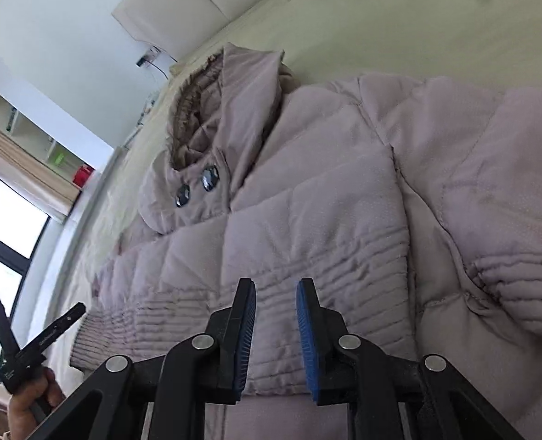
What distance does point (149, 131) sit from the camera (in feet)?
2.988

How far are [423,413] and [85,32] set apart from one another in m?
2.300

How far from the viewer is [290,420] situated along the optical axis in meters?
0.132

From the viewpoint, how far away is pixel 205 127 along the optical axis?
36.4 cm

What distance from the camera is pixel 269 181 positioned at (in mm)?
237

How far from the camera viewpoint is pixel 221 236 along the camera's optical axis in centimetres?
23.9

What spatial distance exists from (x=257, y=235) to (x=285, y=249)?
3.1cm

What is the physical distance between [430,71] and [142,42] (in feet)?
6.349

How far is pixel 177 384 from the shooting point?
0.061m

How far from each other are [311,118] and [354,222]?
0.123 m

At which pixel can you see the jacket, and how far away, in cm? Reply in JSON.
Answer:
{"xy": [329, 205], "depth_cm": 17.6}

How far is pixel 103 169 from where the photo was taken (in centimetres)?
168.7

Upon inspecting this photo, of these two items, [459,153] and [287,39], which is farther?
[287,39]

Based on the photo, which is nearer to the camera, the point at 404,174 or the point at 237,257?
the point at 404,174

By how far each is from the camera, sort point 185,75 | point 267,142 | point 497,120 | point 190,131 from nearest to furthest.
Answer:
point 497,120 < point 267,142 < point 190,131 < point 185,75

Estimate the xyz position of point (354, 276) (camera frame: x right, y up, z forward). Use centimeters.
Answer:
(4.4, -3.0, 14.6)

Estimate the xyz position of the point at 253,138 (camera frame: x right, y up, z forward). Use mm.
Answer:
(-17, 80, 274)

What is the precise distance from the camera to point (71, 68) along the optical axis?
1469 millimetres
